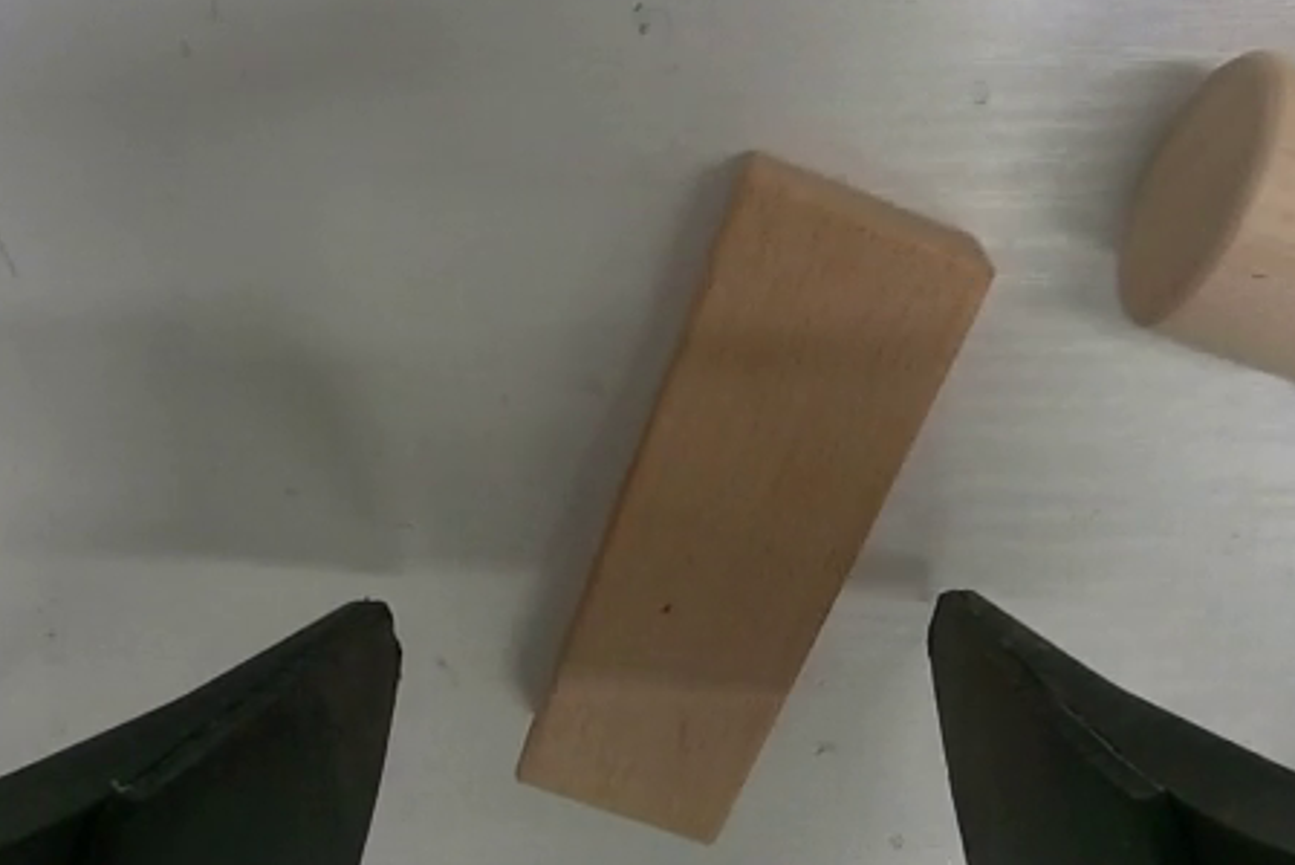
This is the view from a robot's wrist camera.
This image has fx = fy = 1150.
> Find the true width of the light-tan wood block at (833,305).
0.030 meters.
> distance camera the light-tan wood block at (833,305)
0.129 meters.
